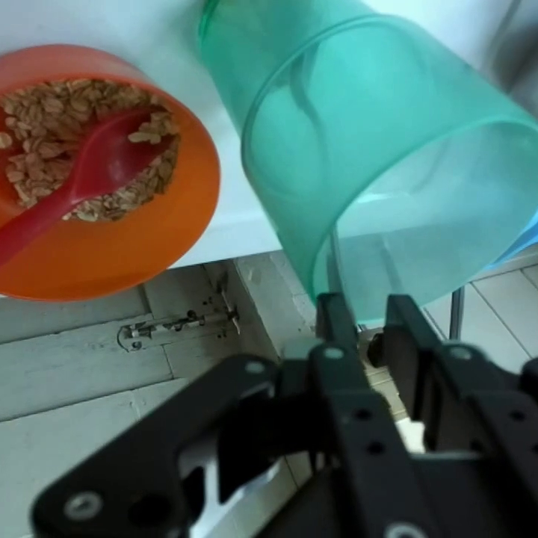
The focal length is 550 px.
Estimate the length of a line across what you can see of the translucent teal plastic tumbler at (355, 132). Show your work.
Physical size ≈ 7.7 cm
Endpoints: (250, 185), (476, 72)
Size in the image = √((476 − 250)² + (185 − 72)²) = 253 px
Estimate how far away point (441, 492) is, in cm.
8.8
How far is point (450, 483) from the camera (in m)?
0.09
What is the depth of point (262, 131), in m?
0.18
